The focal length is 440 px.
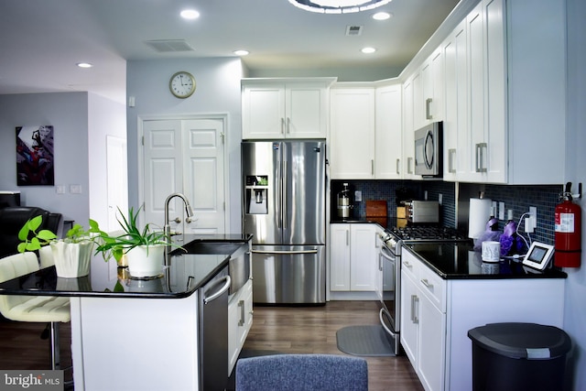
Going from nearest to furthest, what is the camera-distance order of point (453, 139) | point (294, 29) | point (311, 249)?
point (453, 139)
point (294, 29)
point (311, 249)

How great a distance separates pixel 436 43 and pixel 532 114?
1339 millimetres

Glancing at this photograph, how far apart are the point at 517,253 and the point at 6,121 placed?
22.7ft

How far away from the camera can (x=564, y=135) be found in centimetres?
210

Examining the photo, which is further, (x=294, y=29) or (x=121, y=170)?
(x=121, y=170)

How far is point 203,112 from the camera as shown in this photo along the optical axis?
4684 mm

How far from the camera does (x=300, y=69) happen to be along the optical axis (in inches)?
204

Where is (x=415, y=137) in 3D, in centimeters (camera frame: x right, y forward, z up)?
(109, 393, 51)

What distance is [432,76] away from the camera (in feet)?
11.2

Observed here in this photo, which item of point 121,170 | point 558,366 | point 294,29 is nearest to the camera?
point 558,366

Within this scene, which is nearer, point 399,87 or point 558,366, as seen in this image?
point 558,366

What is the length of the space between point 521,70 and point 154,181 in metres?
3.76

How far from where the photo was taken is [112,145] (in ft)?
23.1

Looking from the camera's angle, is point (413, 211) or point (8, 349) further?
point (413, 211)

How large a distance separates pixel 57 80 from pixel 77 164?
129cm

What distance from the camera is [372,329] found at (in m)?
3.85

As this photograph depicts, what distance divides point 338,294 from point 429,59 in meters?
2.59

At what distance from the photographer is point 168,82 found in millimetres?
4711

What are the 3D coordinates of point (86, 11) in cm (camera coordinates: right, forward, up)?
(-156, 334, 139)

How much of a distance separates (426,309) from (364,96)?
2862mm

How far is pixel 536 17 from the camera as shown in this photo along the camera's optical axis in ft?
6.82

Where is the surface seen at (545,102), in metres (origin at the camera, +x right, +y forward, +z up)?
(1.21, 2.11, 0.45)

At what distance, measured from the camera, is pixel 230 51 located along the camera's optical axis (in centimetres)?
445
